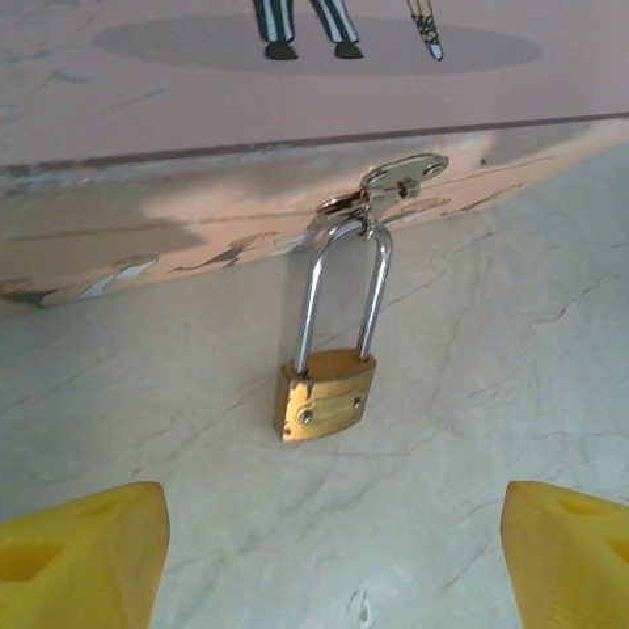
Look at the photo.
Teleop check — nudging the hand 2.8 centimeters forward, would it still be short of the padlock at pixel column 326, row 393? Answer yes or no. yes
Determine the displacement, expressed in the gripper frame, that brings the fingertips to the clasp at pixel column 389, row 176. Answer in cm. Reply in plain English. Move the gripper 1.3 centimeters right, 5.0 centimeters up and 4.9 centimeters forward.
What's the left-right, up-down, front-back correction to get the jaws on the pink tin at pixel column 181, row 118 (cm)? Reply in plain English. Roughly 2.4 centimeters left, 6.5 centimeters up and 1.6 centimeters forward.
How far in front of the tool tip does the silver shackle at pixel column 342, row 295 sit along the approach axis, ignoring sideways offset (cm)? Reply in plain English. About 10.4 centimeters, forward only.
